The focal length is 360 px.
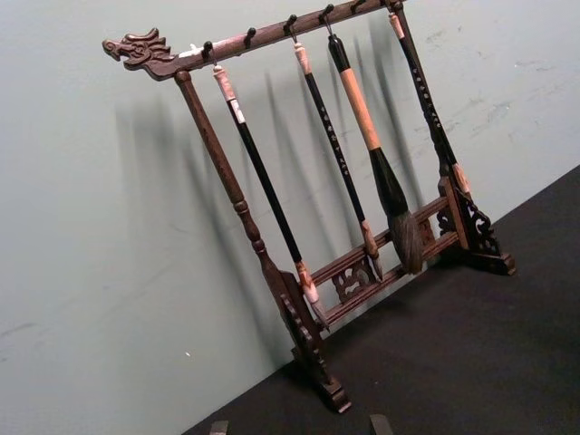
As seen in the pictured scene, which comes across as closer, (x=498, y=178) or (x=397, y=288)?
(x=397, y=288)

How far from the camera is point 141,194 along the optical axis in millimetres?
346

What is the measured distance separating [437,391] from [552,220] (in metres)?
0.27

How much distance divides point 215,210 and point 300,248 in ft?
0.35

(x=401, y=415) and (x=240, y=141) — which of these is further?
(x=240, y=141)

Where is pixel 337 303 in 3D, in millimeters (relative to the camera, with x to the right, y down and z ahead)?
(49, 96, 377)

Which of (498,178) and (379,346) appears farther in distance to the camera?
(498,178)

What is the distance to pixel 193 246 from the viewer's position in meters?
0.37

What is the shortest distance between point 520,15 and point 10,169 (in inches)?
22.95

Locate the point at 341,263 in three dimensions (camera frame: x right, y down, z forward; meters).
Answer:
(0.046, 0.047, 0.330)

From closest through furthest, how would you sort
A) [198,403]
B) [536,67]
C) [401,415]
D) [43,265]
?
1. [401,415]
2. [43,265]
3. [198,403]
4. [536,67]

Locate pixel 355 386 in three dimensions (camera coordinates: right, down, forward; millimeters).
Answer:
(55, 151, 307)

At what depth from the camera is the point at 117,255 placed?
34.9cm

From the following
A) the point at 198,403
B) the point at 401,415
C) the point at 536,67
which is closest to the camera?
the point at 401,415

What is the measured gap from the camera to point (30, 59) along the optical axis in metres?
0.29

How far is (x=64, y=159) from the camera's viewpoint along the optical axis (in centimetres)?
31.8

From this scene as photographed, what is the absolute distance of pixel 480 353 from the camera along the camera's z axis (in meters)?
0.30

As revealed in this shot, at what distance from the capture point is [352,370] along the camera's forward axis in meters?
0.32

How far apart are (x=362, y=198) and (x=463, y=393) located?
219 millimetres

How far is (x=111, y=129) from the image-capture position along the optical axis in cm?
32.5

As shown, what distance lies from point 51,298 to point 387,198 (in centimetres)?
33.2

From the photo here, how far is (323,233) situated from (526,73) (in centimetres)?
34.4

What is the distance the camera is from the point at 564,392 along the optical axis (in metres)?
0.25
